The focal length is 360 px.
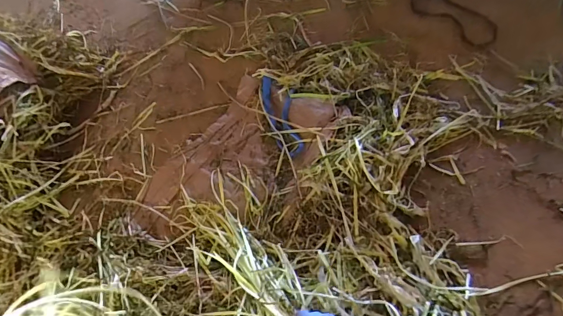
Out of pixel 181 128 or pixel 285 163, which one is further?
pixel 181 128

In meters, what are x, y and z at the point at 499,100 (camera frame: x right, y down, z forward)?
(0.512, -0.135, 0.876)

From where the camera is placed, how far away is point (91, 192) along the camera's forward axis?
3.042 ft

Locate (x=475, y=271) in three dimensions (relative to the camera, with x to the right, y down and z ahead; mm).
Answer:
(368, 216, 711)

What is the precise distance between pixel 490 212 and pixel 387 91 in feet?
1.151

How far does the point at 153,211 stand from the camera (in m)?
0.854

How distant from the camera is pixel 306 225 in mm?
760

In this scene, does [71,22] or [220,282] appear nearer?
[220,282]

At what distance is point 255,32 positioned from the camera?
1.132 meters

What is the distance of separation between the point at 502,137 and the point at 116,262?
0.879 m

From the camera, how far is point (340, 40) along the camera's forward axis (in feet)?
3.467

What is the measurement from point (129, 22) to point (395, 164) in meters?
1.048

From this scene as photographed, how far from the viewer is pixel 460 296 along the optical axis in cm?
67.5

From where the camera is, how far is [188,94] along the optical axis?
3.464 feet

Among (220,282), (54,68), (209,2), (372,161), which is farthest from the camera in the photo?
(209,2)

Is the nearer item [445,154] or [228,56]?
[445,154]

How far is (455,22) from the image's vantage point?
101.8 cm

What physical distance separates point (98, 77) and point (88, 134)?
0.634 ft

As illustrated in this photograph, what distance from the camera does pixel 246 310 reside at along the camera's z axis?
0.643m

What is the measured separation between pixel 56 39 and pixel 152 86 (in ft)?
0.920

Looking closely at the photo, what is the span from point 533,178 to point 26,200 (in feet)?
3.728

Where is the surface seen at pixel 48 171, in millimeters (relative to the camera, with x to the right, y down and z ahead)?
(-603, 36, 920)

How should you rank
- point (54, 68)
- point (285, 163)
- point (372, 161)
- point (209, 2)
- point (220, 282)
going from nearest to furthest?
point (220, 282) → point (372, 161) → point (285, 163) → point (54, 68) → point (209, 2)
